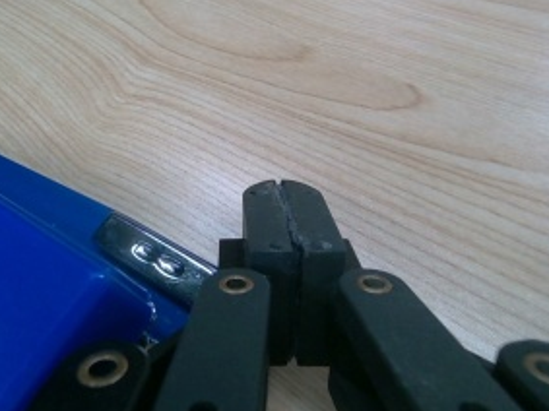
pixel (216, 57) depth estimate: 153 millimetres
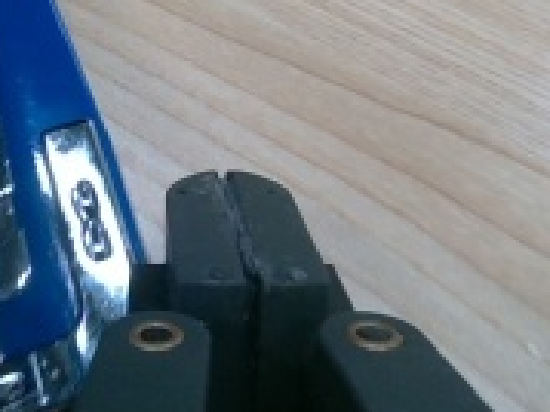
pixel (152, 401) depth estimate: 60 millimetres
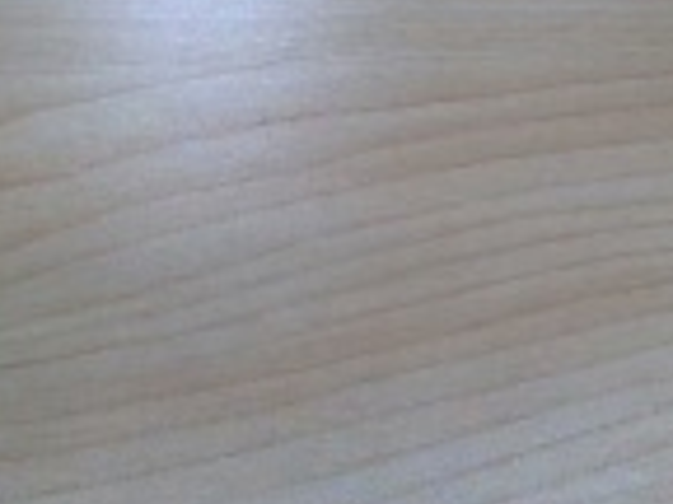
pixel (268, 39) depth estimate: 180 millimetres
